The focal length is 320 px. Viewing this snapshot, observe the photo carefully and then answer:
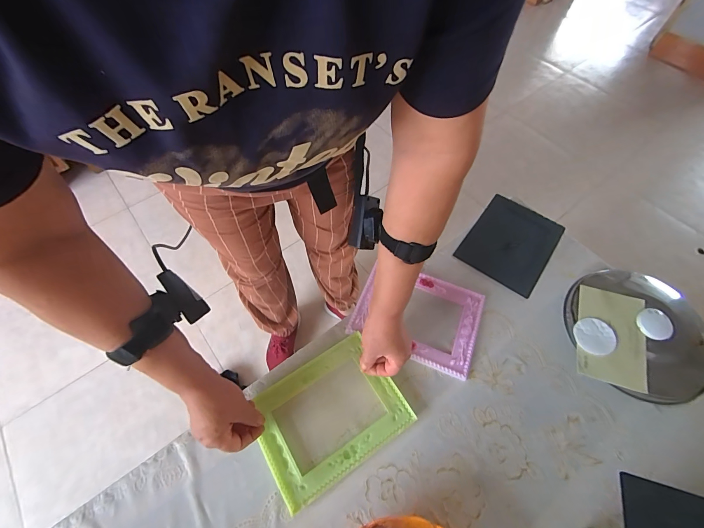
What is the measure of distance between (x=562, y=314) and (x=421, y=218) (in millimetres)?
377

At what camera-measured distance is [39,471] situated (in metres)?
0.886

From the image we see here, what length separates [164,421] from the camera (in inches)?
36.81

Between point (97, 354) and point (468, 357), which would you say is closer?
point (468, 357)

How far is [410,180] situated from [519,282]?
38.0 centimetres

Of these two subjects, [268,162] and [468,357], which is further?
[468,357]

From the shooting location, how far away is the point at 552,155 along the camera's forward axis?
157.6cm

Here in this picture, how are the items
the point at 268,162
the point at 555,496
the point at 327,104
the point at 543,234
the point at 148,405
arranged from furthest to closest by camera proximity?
1. the point at 148,405
2. the point at 543,234
3. the point at 555,496
4. the point at 268,162
5. the point at 327,104

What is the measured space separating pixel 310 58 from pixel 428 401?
475 mm

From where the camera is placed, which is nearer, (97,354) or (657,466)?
(657,466)

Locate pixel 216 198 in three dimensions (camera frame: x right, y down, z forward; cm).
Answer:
(-21.9, -10.6, 51.4)

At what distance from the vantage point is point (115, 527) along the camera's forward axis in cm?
41.7

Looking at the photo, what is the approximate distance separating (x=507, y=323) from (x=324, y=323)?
68.0 centimetres

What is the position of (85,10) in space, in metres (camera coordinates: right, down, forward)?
(-0.117, -0.111, 0.139)

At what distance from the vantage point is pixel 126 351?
31.5cm

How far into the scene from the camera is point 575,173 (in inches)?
59.08

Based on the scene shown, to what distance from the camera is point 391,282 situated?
0.394 meters

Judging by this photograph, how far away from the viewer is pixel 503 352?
530 millimetres

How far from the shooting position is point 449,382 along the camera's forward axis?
1.663 feet

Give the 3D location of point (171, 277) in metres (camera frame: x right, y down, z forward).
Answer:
(-0.210, 0.016, 0.370)

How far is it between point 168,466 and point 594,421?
63.2cm

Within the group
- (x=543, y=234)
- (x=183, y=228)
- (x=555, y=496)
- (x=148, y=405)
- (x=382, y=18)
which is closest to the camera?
(x=382, y=18)

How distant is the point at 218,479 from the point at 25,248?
14.73 inches
